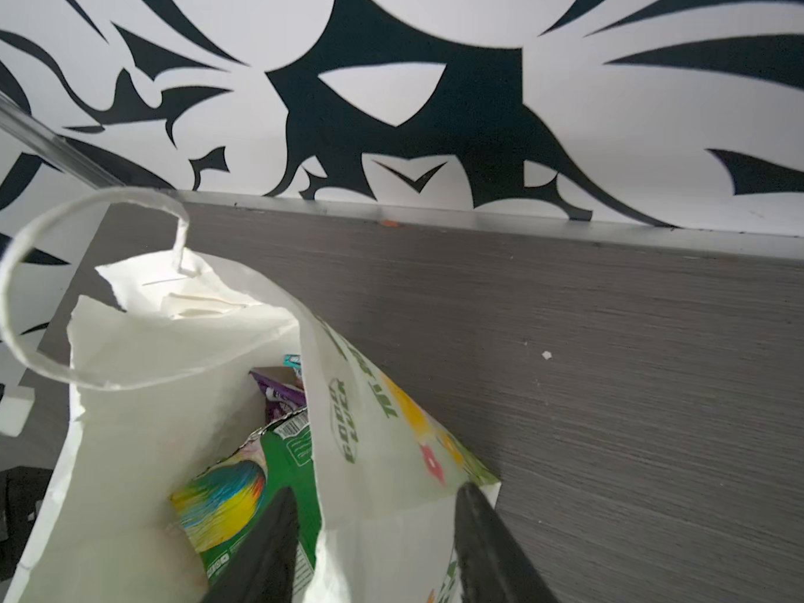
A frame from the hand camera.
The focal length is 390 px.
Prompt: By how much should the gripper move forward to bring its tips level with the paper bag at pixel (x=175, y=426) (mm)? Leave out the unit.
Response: 130

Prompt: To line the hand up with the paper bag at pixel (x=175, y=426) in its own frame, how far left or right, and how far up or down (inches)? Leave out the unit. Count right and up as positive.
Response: [-5.1, -4.4]

